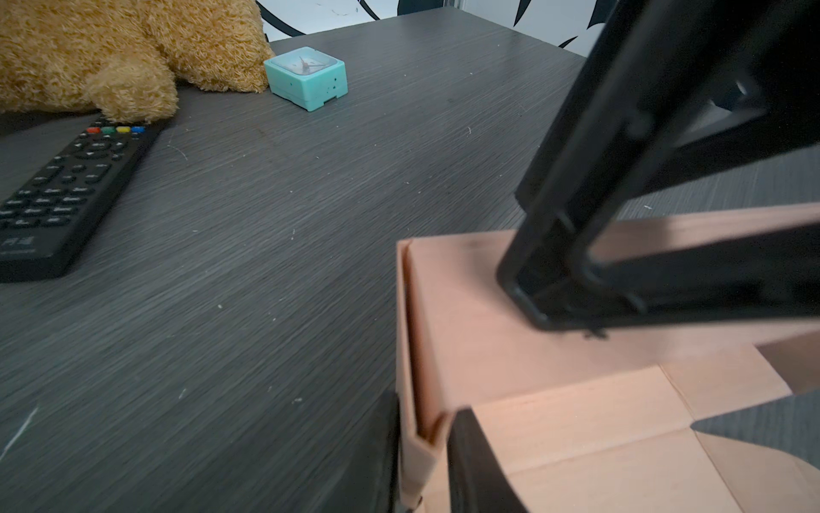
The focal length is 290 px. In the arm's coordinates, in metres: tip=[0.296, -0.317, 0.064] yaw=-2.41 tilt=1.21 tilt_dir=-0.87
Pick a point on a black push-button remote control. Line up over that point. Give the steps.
Black push-button remote control: at (101, 150)
Spot straight below the gripper: (410, 442)
Error right in the picture ≈ -0.227 m
Error up in the picture ≈ 0.162 m
Picture right, in the arm's axes = (cos(yaw), sin(yaw)) = (cos(-2.41), sin(-2.41)) = (-0.744, -0.668)
Picture up, in the arm's axes = (-sin(yaw), cos(yaw)) = (0.668, -0.744)
Move = error right × picture right + error up × picture up = -0.227 × (-0.744, -0.668) + 0.162 × (0.668, -0.744) = (0.277, 0.031) m
New position = tip + move = (0.296, -0.317) + (0.277, 0.031) = (0.573, -0.286) m
Distance to move = √(0.277² + 0.031²) = 0.279 m
Lined up already (within 0.02 m)? 0.279 ≥ 0.02, so no
